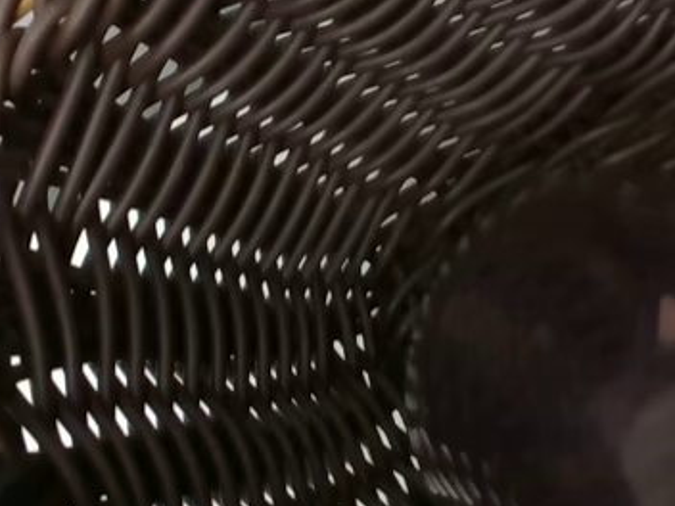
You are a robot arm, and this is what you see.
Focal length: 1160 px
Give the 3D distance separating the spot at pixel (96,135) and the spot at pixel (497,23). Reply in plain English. The estimated distance from the spot at pixel (497,23) to the spot at pixel (96,135) is 6.7 centimeters.
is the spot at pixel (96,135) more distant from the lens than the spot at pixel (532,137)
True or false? False
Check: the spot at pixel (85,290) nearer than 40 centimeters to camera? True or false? True
